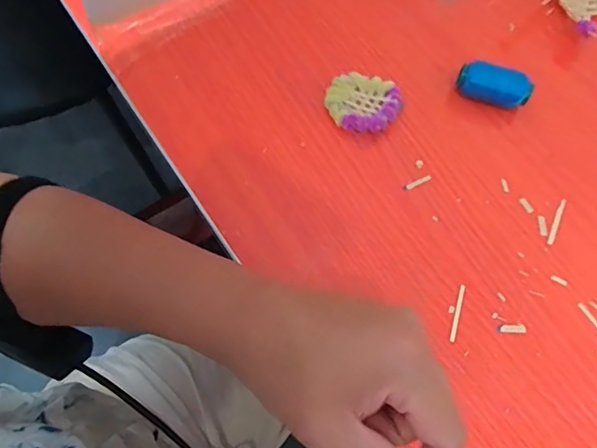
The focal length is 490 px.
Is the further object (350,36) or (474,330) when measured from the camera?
(350,36)

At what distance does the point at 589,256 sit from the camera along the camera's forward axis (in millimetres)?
358

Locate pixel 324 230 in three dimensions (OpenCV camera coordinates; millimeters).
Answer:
(19, 5, 356)

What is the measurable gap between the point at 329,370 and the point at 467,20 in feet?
1.20

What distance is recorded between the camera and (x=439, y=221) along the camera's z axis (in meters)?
0.36

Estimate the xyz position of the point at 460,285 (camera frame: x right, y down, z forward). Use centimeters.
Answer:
(11.0, 4.2, 34.4)

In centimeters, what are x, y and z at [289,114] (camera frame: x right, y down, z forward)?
(-0.8, -8.9, 40.2)

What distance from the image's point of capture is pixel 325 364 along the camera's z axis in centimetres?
21.5

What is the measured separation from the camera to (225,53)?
1.389 ft

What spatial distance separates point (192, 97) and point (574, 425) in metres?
0.35

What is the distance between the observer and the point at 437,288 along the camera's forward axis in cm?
34.3

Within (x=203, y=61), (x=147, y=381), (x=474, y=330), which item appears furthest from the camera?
(x=147, y=381)

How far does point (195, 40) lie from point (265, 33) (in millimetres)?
62

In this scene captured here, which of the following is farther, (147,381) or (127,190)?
(127,190)

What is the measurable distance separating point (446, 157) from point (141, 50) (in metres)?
0.28

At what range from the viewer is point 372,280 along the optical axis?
341mm

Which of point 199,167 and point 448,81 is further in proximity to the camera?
point 448,81

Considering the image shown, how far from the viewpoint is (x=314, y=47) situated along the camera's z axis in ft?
1.41

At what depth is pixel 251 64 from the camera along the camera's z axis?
420 millimetres

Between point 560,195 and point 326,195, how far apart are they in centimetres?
17.2

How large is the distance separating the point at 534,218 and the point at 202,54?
0.973ft

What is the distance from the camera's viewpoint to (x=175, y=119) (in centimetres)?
39.4

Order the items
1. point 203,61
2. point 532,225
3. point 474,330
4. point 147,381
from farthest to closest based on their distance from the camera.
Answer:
point 147,381, point 203,61, point 532,225, point 474,330
